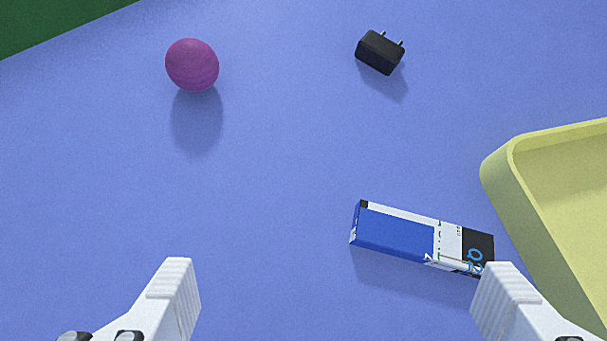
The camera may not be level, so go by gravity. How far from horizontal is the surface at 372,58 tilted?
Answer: around 90 deg
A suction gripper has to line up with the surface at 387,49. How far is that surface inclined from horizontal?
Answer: around 1 deg
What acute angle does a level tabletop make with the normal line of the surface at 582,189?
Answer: around 90 deg
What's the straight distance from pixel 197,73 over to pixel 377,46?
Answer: around 154 millimetres
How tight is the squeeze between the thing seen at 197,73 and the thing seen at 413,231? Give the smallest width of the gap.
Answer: around 143 millimetres
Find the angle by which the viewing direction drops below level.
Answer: around 63 deg
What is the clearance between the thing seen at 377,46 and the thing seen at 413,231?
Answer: around 132 millimetres
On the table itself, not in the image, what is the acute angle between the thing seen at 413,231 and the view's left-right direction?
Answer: around 14 deg
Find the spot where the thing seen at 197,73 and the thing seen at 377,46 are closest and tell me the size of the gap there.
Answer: around 124 millimetres
